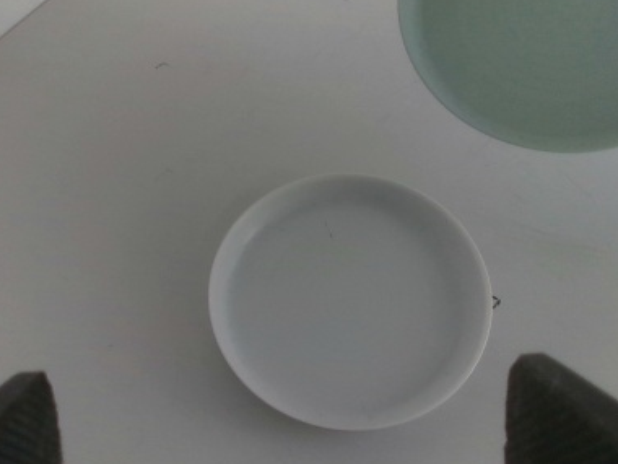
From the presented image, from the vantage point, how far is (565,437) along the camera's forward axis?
0.101m

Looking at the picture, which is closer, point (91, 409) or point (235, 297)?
point (91, 409)

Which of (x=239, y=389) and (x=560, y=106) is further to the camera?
(x=239, y=389)

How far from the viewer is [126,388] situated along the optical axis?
1.611 feet

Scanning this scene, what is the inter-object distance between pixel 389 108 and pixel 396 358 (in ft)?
0.724

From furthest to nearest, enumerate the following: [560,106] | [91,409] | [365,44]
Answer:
[365,44], [91,409], [560,106]

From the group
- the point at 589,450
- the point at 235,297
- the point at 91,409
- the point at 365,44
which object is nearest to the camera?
the point at 589,450

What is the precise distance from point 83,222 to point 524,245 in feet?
1.082

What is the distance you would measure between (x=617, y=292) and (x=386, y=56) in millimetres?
269

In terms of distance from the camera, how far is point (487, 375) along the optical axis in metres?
0.489

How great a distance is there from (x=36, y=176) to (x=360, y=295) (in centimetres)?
27.9

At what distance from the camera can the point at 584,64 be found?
44.2 cm

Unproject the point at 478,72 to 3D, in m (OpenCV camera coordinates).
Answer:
(0.101, -0.095, 0.449)

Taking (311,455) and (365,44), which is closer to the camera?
(311,455)

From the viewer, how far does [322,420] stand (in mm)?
451

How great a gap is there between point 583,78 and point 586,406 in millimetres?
382

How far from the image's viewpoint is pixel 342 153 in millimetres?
588

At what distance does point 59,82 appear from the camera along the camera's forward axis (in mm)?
631

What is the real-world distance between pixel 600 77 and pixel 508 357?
0.605 feet

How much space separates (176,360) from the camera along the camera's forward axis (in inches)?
19.70

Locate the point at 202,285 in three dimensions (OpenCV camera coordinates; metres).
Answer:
(-0.077, 0.039, 0.532)

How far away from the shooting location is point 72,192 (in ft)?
1.895

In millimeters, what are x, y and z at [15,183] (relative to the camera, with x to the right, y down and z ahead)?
(-236, -39, 581)
